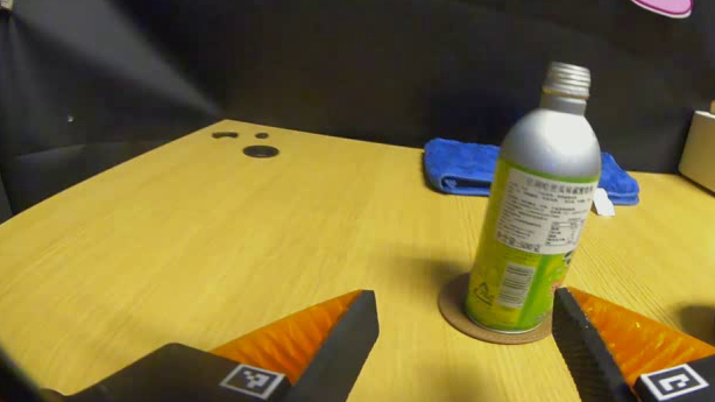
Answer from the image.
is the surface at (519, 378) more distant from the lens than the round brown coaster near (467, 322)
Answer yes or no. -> No.
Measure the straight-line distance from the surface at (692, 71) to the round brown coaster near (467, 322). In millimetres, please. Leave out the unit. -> 620
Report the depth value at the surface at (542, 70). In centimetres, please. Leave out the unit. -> 47.2
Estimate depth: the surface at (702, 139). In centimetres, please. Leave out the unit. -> 45.4
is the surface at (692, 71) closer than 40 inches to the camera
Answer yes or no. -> Yes.
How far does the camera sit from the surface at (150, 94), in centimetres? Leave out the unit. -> 56.8
